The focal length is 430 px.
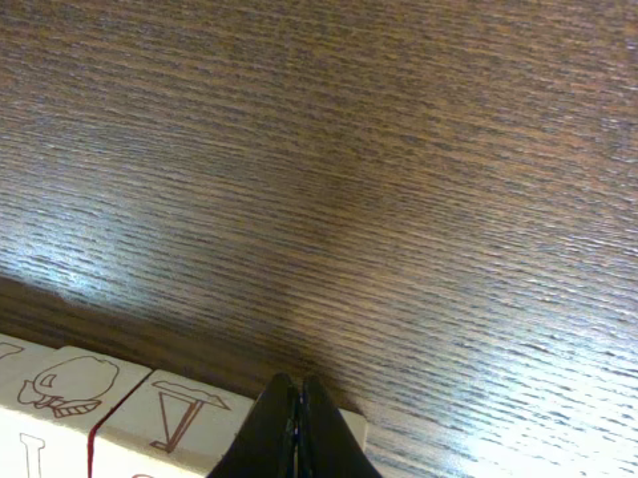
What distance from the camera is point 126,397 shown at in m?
0.111

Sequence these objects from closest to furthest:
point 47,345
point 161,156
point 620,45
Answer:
1. point 620,45
2. point 161,156
3. point 47,345

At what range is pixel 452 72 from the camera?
0.307ft

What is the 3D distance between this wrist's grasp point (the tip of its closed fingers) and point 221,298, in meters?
0.036

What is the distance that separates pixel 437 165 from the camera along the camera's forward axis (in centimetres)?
9.9

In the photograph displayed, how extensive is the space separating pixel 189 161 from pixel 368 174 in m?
0.046

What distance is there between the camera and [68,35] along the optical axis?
0.106 metres

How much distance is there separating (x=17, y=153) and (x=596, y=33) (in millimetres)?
144

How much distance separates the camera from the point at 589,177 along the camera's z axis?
0.309ft

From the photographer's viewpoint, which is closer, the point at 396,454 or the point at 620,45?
the point at 620,45

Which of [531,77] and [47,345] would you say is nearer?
[531,77]

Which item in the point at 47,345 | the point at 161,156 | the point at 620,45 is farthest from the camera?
the point at 47,345

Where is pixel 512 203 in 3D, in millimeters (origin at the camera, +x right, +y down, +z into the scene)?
(43, -8, 98)

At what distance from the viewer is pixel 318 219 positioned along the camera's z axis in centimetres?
10.7

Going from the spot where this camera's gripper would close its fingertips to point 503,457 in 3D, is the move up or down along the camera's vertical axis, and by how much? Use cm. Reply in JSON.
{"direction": "down", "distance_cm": 2.2}

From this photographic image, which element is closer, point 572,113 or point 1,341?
point 572,113

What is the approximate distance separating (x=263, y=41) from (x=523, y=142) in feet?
0.203

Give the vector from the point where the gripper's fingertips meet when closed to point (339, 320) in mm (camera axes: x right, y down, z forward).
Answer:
(11, -13, 18)

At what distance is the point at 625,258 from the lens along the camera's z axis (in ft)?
0.318

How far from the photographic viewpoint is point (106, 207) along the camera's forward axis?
11.6 centimetres

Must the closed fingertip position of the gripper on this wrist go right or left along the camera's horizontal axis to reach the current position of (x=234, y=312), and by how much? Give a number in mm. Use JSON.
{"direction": "left", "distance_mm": 18}

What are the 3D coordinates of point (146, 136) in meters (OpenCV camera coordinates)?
(-0.045, -0.027, 0.109)

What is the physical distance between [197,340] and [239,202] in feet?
0.141

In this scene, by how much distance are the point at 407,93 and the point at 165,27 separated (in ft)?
0.197

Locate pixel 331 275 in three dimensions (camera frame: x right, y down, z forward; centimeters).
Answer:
(0.3, 0.9, 11.0)

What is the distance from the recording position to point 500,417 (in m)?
0.111

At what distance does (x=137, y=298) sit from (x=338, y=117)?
0.076 metres
